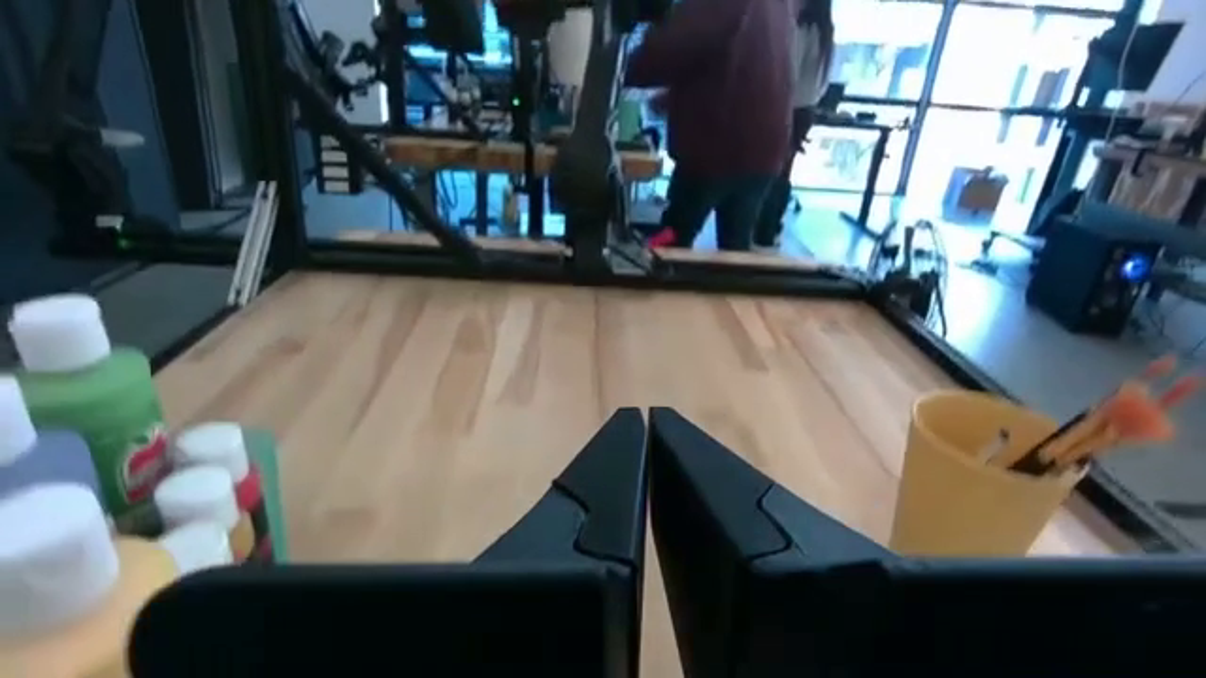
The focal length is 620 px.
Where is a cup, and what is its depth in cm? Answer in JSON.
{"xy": [973, 507], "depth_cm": 29.8}
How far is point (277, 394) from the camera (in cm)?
49.4
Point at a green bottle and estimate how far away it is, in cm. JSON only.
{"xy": [85, 379], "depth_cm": 23.8}
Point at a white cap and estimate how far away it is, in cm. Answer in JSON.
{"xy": [61, 567], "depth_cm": 13.7}
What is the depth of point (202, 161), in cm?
363.4
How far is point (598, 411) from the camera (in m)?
0.508
